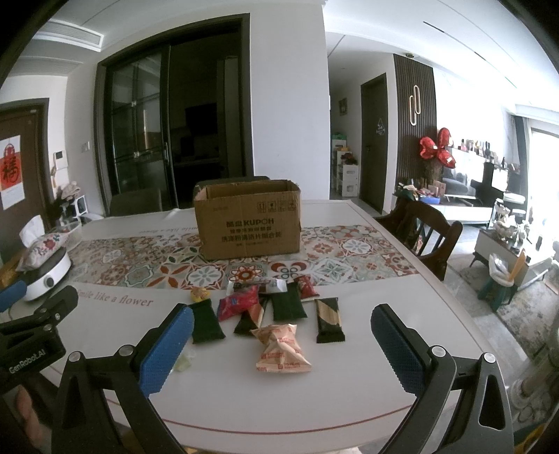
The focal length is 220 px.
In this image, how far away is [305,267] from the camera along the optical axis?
46.0cm

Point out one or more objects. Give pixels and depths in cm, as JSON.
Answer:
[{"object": "table", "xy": [349, 384], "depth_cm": 21.3}, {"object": "open cardboard box", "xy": [248, 224], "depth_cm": 46.1}, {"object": "snacks", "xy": [276, 314], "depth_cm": 32.4}]

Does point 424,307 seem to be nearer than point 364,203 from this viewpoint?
Yes

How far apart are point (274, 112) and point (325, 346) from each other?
62.17 inches

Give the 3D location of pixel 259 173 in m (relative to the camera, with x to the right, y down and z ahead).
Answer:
(-0.178, -0.519, 1.597)

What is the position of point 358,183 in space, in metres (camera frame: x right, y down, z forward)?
(1.360, -1.019, 3.620)

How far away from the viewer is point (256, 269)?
1.507ft

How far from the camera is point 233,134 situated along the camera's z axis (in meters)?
1.591

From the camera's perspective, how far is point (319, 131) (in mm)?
1489

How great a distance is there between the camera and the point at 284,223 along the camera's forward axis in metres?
0.473

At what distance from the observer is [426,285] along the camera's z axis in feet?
1.223

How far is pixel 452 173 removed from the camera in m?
2.268

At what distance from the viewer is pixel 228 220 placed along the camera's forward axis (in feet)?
1.478

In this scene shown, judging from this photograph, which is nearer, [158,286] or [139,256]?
[158,286]

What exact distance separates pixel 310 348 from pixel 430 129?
3097 millimetres

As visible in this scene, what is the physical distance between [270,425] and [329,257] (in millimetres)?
380

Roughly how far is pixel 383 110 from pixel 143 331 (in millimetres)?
3405

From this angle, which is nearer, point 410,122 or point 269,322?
point 269,322
